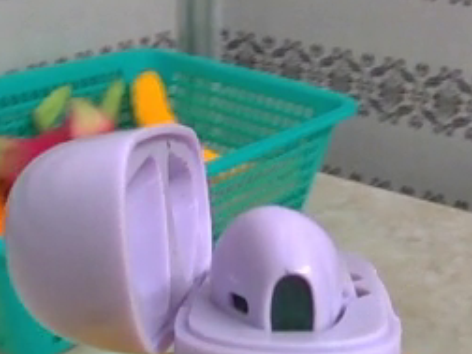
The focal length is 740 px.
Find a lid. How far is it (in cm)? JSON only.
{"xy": [109, 212], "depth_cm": 6.4}
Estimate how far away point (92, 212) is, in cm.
6.4
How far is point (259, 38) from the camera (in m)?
0.83
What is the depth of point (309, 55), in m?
0.80
